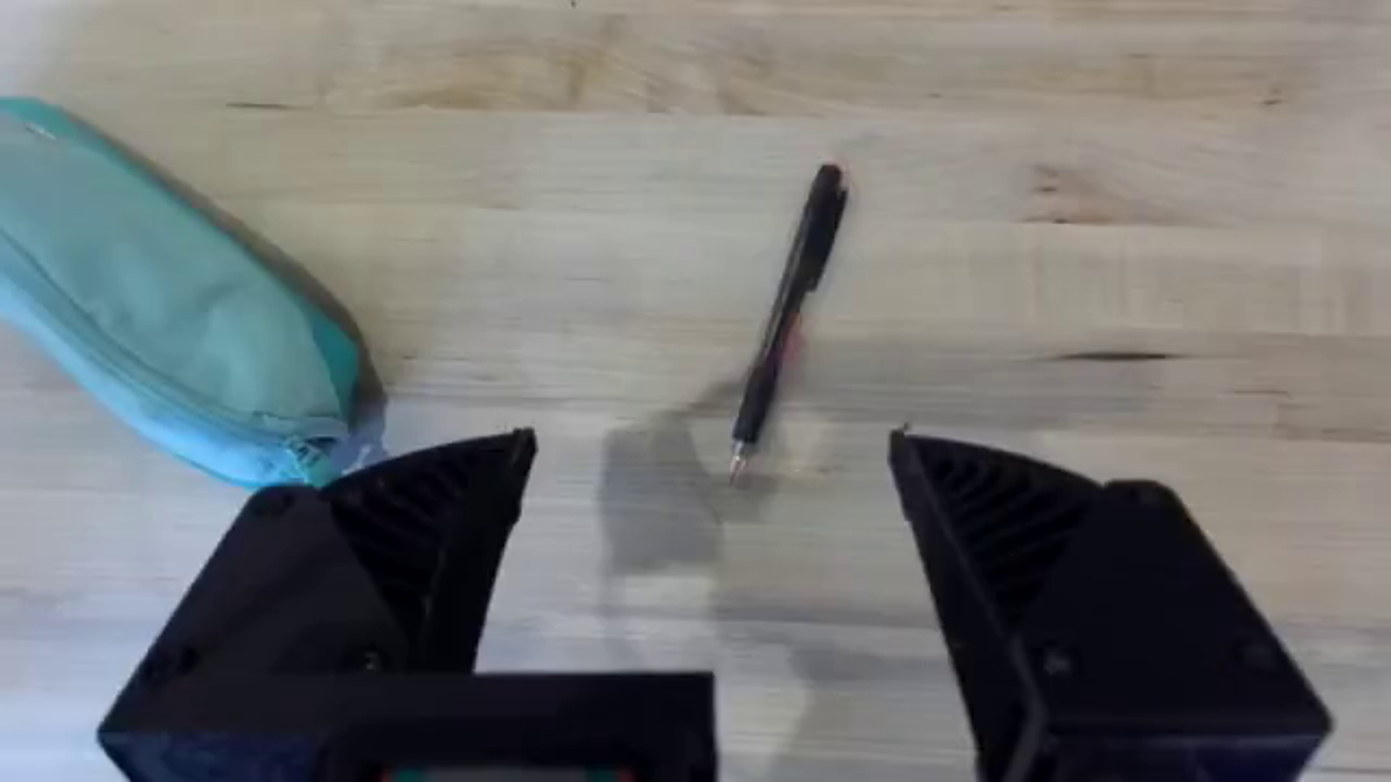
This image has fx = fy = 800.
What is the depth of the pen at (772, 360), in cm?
35.4
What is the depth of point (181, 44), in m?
0.374
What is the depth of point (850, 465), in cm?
35.5
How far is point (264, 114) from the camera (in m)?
0.371
